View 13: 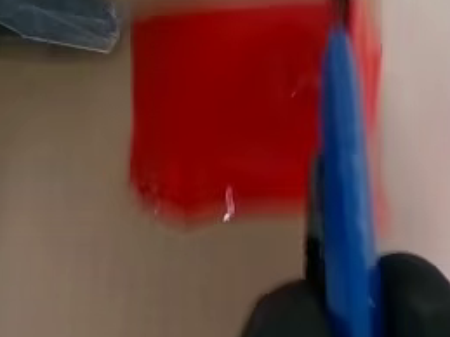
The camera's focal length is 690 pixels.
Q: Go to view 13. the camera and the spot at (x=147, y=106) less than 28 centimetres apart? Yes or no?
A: yes
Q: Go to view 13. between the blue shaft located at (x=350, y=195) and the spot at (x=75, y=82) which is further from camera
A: the spot at (x=75, y=82)
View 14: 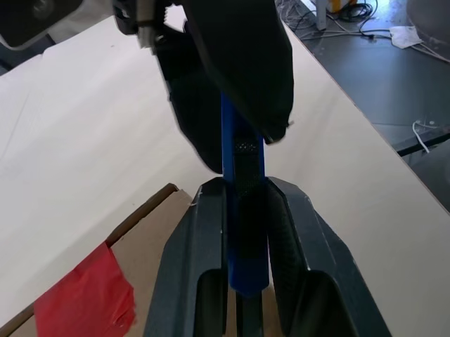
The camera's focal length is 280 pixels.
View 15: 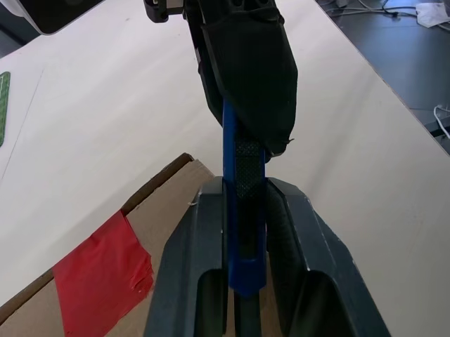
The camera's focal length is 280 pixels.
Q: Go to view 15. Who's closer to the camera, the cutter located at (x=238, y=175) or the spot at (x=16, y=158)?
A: the cutter located at (x=238, y=175)
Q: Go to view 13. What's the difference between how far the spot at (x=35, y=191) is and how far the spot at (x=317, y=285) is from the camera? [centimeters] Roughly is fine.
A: 6 centimetres
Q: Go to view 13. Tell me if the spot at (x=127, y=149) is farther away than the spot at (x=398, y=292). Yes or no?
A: yes
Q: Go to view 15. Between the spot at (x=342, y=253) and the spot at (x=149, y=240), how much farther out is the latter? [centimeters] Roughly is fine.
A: 7 centimetres
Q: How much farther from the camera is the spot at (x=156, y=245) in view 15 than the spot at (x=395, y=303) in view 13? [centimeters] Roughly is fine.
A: 6 centimetres
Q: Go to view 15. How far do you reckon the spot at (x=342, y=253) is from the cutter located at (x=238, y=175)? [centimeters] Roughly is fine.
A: 4 centimetres
